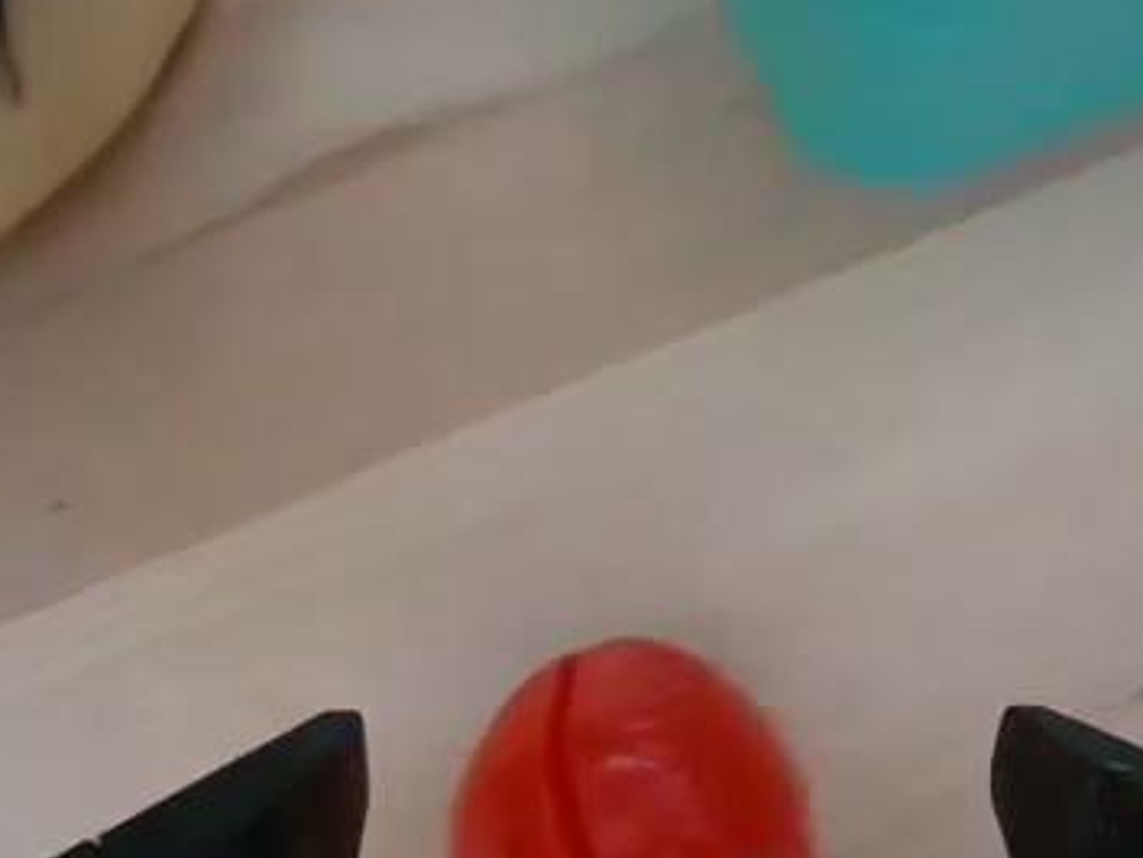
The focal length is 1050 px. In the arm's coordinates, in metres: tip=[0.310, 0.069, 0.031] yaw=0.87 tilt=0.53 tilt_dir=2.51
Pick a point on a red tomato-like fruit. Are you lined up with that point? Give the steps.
Red tomato-like fruit: pixel (629, 840)
Going straight down, the gripper lands at: (652, 757)
Gap right in the picture: about -0.003 m
Gap up in the picture: about -0.009 m
Picture right, in the arm's axes = (cos(yaw), sin(yaw)) = (cos(0.87), sin(0.87)) = (0.645, 0.764)
Picture up, in the arm's axes = (-sin(yaw), cos(yaw)) = (-0.764, 0.645)
Move = gap right * picture right + gap up * picture up = -0.003 * (0.645, 0.764) + (-0.009) * (-0.764, 0.645) = (0.005, -0.008) m
New position = tip + move = (0.310, 0.069) + (0.005, -0.008) = (0.315, 0.061) m
Length of the move = sqrt(0.005^2 + (-0.008)^2) = 0.009 m
Lined up (within 0.02 m)? 0.009 < 0.02, so yes
